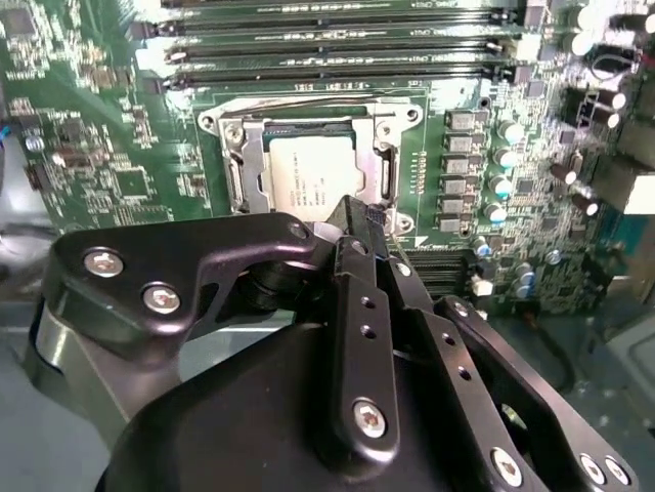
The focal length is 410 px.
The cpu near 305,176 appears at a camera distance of 19 centimeters.
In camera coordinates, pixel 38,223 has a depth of 24 centimeters.
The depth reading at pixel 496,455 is 7 centimeters.
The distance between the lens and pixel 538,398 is 9 centimeters.
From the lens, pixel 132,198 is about 21 centimeters away.
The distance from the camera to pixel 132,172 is 20 centimeters.
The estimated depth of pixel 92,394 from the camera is 7 centimeters.
